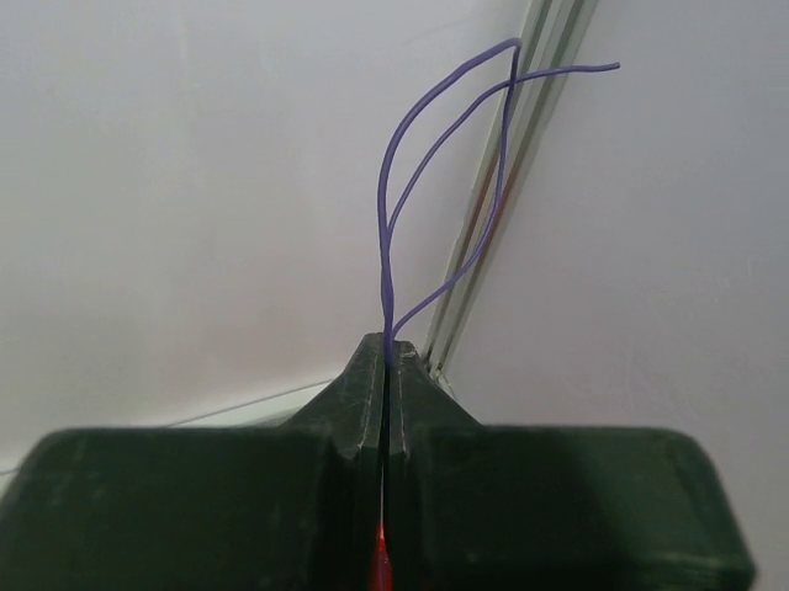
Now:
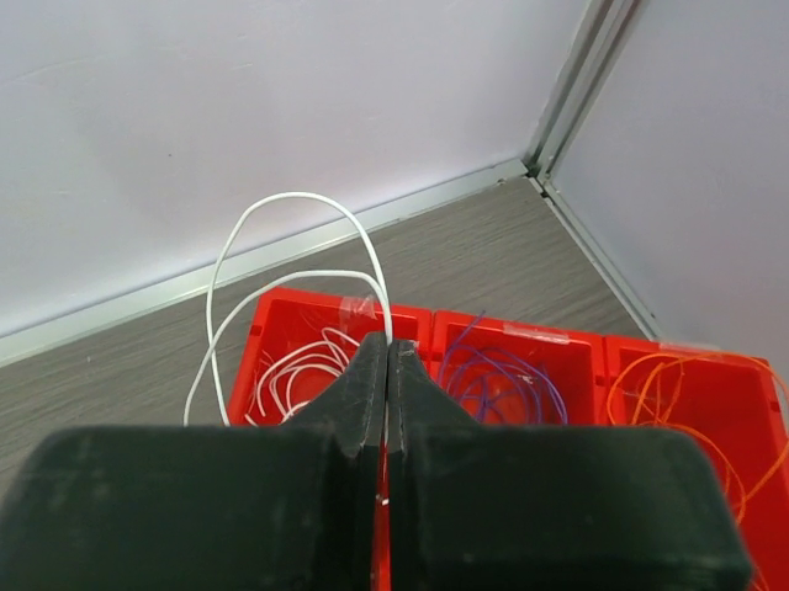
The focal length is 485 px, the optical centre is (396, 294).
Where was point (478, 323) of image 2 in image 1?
hidden
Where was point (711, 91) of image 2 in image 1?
[520, 349]
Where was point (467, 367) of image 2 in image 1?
hidden
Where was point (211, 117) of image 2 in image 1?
[152, 348]
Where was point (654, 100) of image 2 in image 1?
[492, 341]
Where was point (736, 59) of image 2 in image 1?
[528, 334]
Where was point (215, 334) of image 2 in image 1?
hidden
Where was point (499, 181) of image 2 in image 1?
hidden
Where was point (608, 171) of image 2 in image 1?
[474, 381]
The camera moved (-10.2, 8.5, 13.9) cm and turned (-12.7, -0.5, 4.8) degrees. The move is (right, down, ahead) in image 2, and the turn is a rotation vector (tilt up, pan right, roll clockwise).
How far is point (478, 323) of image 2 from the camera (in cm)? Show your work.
In image 1: hidden, so can't triangulate
Depth by eye ≈ 33.0 cm
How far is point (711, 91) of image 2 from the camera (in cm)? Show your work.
In image 1: (520, 349)
Lens distortion: small
With the camera's turn undone = (520, 349) rotated by (12.7, 0.5, -4.8) degrees = (524, 230)
Parallax in x = 524 − 711 = -187 px
Pixels from centre = 524 − 396 = 128 px
Depth = (focal length × move right − pixels from centre × move ahead) / parallax = (485 × (-10.2) − 128 × 13.9) / (-187) = (-4947 − 1779.2) / (-187) = -6726.2 / (-187) = 36.0 cm
